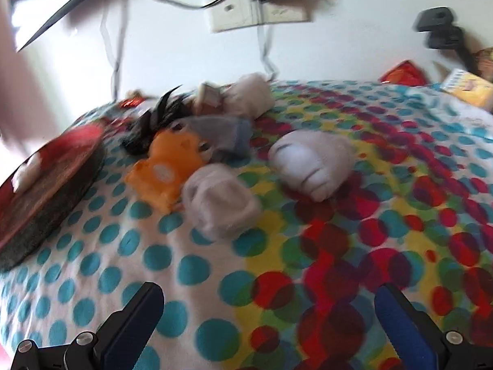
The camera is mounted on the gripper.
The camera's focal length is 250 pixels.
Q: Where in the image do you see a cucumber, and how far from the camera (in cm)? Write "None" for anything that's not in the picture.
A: None
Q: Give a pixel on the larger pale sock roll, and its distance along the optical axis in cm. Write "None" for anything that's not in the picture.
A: [312, 162], 16 cm
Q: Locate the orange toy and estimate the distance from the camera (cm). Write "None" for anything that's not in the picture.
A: [166, 165], 18 cm
